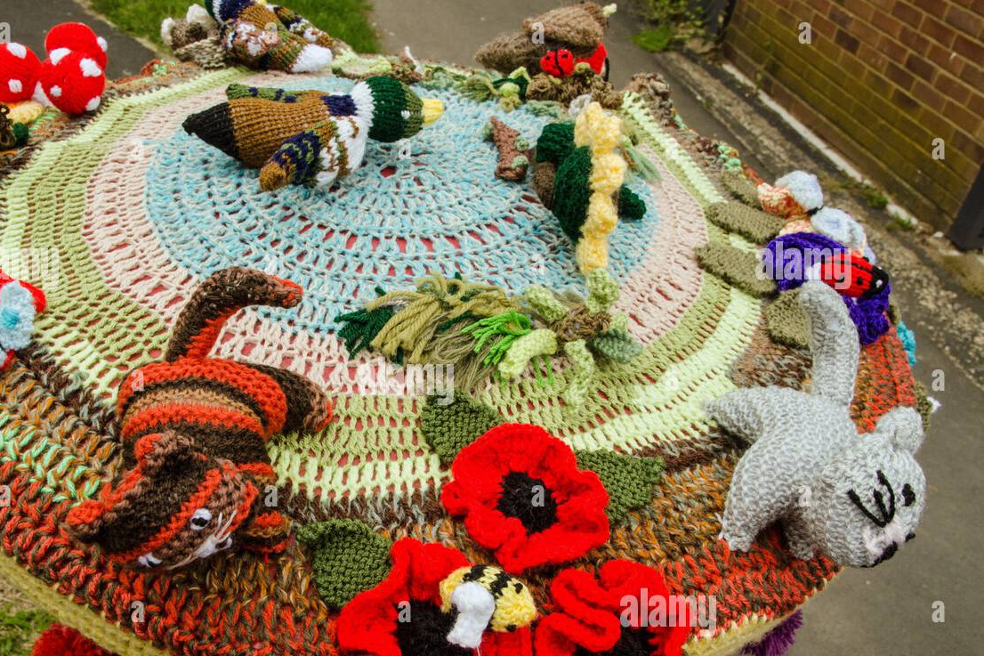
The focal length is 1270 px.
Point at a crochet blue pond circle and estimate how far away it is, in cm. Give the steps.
Pixel: (375, 216)
Edges: (149, 213), (656, 220)
Apparent size = √((656 - 149)² + (220 - 213)²) = 507 px
Actual size ≈ 27.3 cm
Distance from the camera = focal length · actual size / apparent size = 1270 · 27.3 / 507 = 68.4 cm
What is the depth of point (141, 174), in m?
0.714
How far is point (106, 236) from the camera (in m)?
0.684
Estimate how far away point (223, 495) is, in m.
0.521
